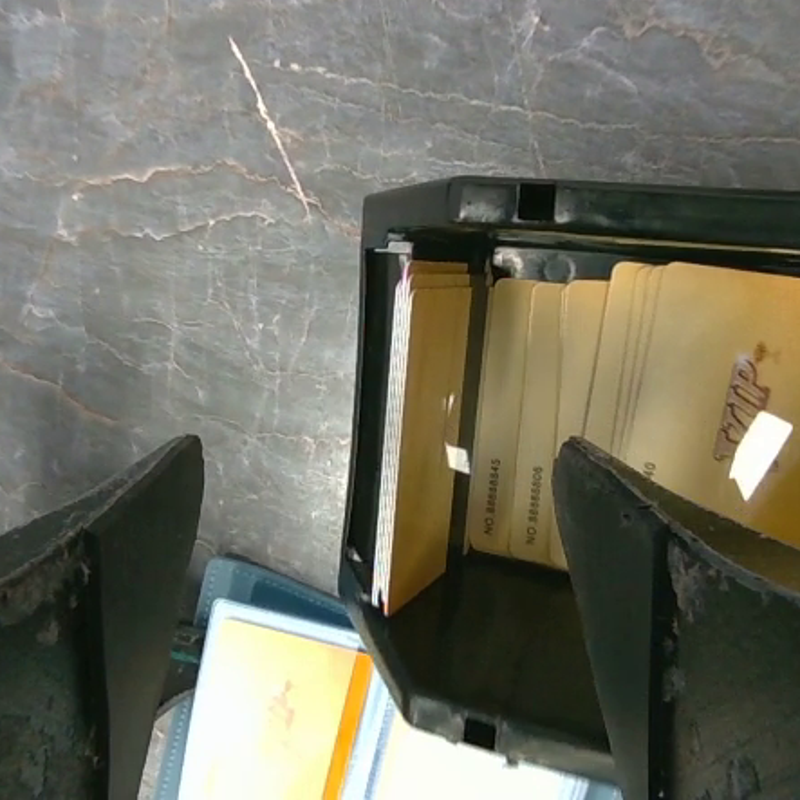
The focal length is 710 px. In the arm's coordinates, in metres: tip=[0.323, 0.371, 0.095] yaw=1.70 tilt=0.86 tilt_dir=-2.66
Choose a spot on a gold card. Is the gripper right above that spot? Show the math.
Gold card: at (762, 362)
Spot straight below the gripper: (427, 425)
Gap right in the picture ≈ 0.082 m
Gap up in the picture ≈ 0.016 m
Picture right, in the arm's axes = (cos(yaw), sin(yaw)) = (cos(1.70), sin(1.70)) = (-0.129, 0.992)
Picture up, in the arm's axes = (-sin(yaw), cos(yaw)) = (-0.992, -0.129)
Move = gap right · picture right + gap up · picture up = 0.082 · (-0.129, 0.992) + 0.016 · (-0.992, -0.129) = (-0.026, 0.079) m
New position = tip + move = (0.323, 0.371) + (-0.026, 0.079) = (0.297, 0.450) m
Distance to move = √((-0.026)² + 0.079²) = 0.083 m
Lined up (within 0.02 m)? 0.083 ≥ 0.02, so no
